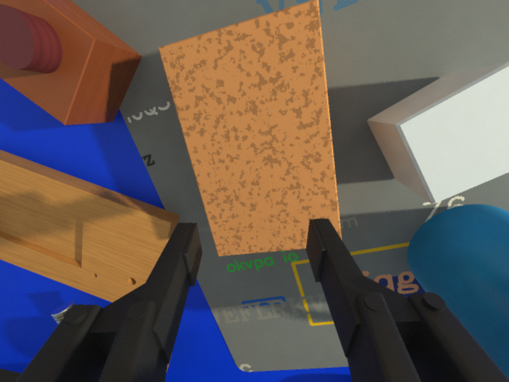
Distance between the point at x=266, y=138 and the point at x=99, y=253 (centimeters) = 19.0
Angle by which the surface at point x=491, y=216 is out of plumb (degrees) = 0
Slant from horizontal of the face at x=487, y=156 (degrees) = 0
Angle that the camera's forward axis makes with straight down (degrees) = 21
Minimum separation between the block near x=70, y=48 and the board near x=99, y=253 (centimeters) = 5.9
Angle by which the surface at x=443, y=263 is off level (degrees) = 90
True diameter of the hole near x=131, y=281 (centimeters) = 0.8
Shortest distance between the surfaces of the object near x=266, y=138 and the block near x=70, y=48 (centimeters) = 3.7
